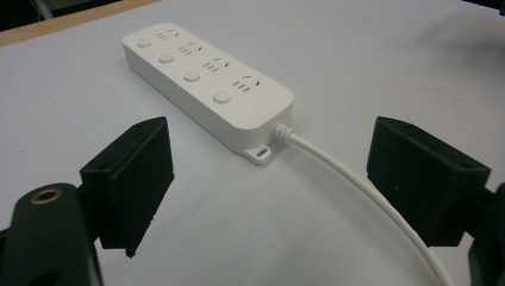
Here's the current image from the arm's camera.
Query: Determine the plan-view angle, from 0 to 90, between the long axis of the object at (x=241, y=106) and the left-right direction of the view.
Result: 44 degrees
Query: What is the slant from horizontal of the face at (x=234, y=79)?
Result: 0 degrees
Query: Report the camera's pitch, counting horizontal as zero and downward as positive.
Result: 49 degrees
